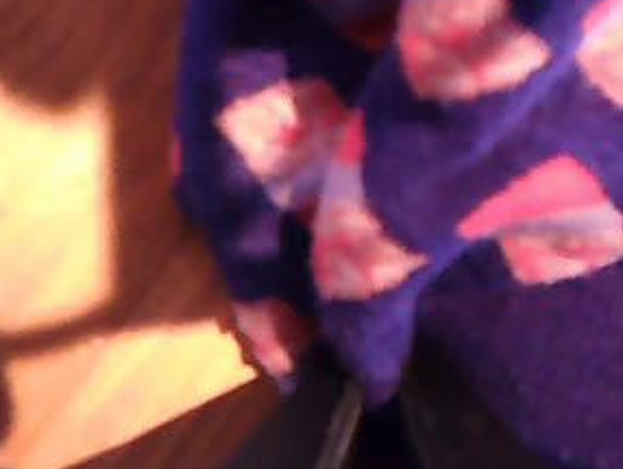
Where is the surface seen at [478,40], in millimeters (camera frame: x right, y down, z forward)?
(17, -20, 98)

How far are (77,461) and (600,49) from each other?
0.081 meters

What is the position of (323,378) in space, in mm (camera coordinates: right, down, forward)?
(1, 17, 118)

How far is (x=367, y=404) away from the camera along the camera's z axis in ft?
0.384

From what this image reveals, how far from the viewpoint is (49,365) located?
127 millimetres

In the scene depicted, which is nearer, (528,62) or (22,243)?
(528,62)

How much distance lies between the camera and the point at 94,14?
4.95 inches

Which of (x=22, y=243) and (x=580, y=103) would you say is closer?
(x=580, y=103)

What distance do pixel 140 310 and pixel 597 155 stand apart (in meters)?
0.061

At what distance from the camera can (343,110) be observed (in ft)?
0.391

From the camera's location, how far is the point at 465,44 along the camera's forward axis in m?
0.099

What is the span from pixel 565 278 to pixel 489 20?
0.034m

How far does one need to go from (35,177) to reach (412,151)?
5.0 centimetres

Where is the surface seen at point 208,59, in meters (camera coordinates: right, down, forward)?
(-0.013, -0.022, 0.121)

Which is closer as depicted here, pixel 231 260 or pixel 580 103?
pixel 580 103

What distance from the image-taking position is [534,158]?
104 millimetres

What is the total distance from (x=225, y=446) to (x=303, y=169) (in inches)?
1.53

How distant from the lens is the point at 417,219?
105mm

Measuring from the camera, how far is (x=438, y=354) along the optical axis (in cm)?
12.3

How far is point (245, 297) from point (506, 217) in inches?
1.41

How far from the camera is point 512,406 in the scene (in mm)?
119
